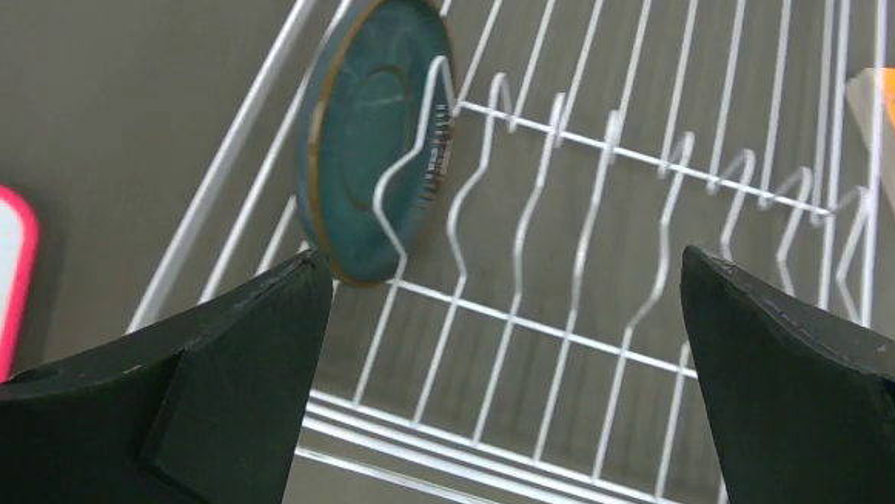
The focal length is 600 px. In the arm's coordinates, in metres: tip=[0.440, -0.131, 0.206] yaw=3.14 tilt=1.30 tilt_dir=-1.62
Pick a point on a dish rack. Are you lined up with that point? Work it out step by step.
Dish rack: at (657, 57)
Going straight down, the gripper lands at: (457, 365)
Offset right in the image ≈ 0.126 m
Offset up in the image ≈ 0.197 m
Image right, in the arm's axes = (cos(yaw), sin(yaw)) = (cos(3.14), sin(3.14)) = (-1.000, 0.002)
Image up, in the arm's axes = (-sin(yaw), cos(yaw)) = (-0.002, -1.000)
Move = offset right × image right + offset up × image up = 0.126 × (-1.000, 0.002) + 0.197 × (-0.002, -1.000) = (-0.126, -0.197) m
Target = tip + move = (0.440, -0.131) + (-0.126, -0.197) = (0.314, -0.328) m
Length of the move = √((-0.126)² + (-0.197)²) = 0.234 m
Lined up (within 0.02 m)? 0.234 ≥ 0.02, so no
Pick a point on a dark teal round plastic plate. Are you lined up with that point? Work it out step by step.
Dark teal round plastic plate: at (362, 96)
Going straight down, the gripper lands at: (457, 365)
Offset right in the image ≈ -0.050 m
Offset up in the image ≈ 0.098 m
Image right, in the arm's axes = (cos(yaw), sin(yaw)) = (cos(3.14), sin(3.14)) = (-1.000, 0.002)
Image up, in the arm's axes = (-sin(yaw), cos(yaw)) = (-0.002, -1.000)
Move = offset right × image right + offset up × image up = -0.050 × (-1.000, 0.002) + 0.098 × (-0.002, -1.000) = (0.050, -0.098) m
Target = tip + move = (0.440, -0.131) + (0.050, -0.098) = (0.490, -0.229) m
Length of the move = √(0.050² + (-0.098)²) = 0.110 m
Lined up (within 0.02 m)? 0.110 ≥ 0.02, so no
